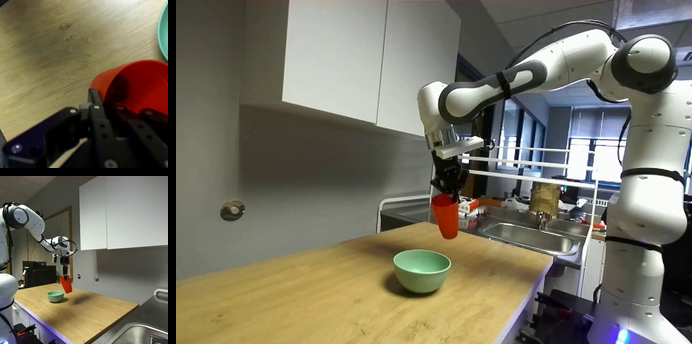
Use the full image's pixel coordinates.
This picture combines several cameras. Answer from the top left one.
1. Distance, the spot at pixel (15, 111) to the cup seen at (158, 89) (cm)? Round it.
41 cm
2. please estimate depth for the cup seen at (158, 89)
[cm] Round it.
20 cm
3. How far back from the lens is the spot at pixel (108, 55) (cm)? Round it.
37 cm
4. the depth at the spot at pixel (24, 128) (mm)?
498 mm
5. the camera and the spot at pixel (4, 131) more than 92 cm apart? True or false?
False
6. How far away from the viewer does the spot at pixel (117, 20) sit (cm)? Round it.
35 cm
